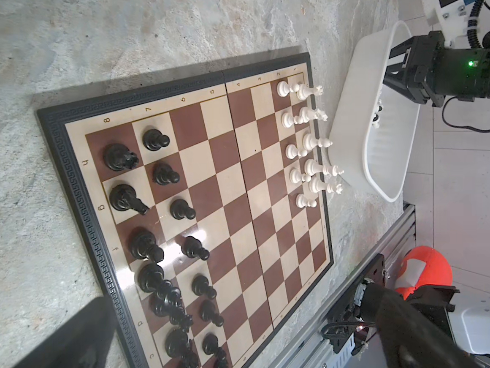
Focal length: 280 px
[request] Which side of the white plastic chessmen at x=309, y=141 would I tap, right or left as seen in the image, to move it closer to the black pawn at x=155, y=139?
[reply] Right
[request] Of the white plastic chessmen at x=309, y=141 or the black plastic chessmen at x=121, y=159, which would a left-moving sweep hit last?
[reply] The black plastic chessmen
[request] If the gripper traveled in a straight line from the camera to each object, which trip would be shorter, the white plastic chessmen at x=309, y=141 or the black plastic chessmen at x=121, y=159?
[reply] The black plastic chessmen
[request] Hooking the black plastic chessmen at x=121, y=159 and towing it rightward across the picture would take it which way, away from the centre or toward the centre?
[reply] Toward the centre
